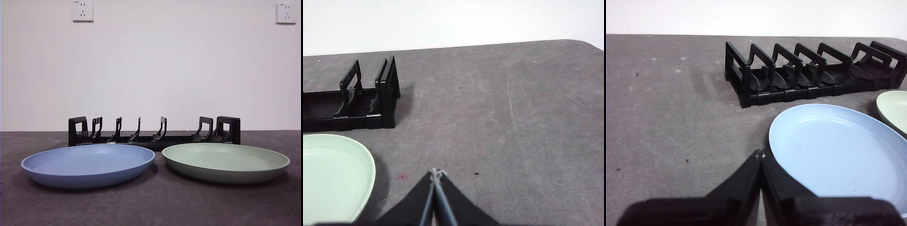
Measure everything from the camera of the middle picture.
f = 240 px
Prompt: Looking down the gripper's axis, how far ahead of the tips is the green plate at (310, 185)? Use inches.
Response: 5.2 in.

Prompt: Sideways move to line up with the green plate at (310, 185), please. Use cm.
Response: Left: 14.9 cm.

